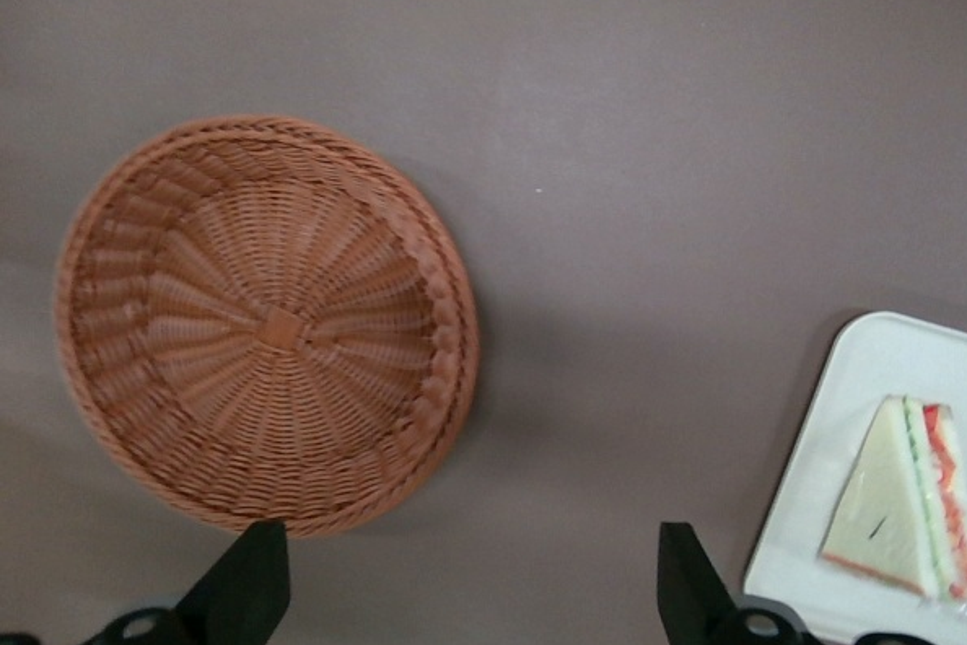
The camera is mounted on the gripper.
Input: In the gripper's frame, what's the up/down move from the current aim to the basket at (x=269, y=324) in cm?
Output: up 0.4 centimetres
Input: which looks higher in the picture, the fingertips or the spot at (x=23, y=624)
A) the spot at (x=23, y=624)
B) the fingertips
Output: B
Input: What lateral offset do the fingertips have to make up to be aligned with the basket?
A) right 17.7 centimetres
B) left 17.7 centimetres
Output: B
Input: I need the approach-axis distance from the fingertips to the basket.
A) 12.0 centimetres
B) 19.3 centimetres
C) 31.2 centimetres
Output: C
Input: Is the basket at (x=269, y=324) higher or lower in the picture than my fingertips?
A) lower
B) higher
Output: B
